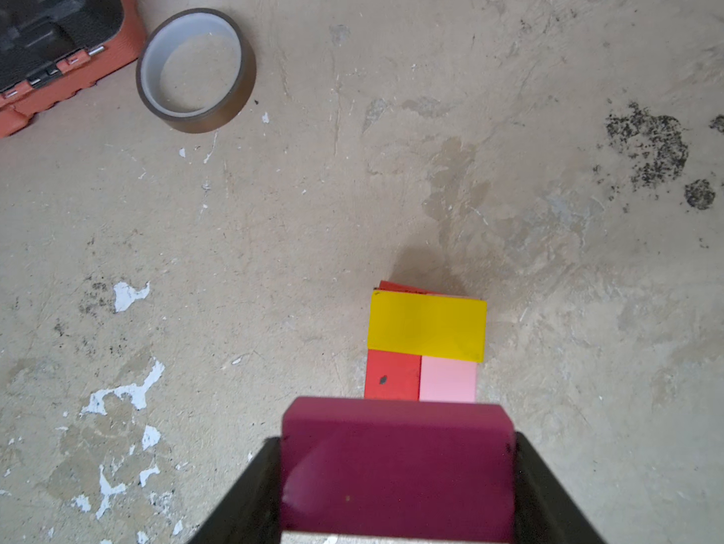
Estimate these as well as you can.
Input: If something is placed just left of the magenta rectangular block @ 391,467 in the picture, is it on the side of the magenta rectangular block @ 391,467 that faces the tape @ 201,21?
[a] yes [b] no
Output: a
Input: If the magenta rectangular block @ 391,467 were nudged slightly to the left in the image, would the gap between it and the tape @ 201,21 in the photo shrink?
[a] no [b] yes
Output: b
